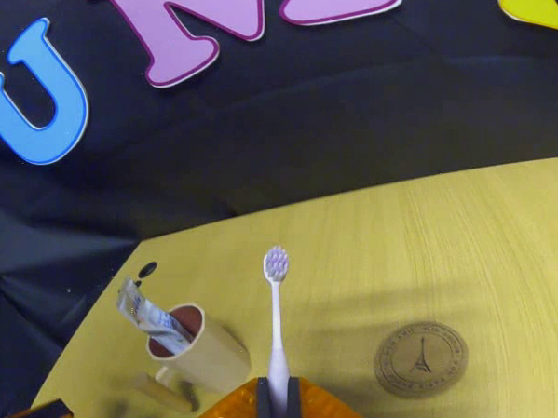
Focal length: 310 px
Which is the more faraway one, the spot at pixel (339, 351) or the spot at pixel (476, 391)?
The spot at pixel (339, 351) is further away.
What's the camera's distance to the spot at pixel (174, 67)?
It's about 36.2 cm away.
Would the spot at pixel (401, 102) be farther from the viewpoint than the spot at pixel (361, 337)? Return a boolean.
true
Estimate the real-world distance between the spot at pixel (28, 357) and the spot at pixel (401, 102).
Estimated: 127.0 cm.
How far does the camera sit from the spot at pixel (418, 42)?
30.6 cm from the camera.
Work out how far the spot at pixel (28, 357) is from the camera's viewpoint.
It's roughly 61.6 cm from the lens.
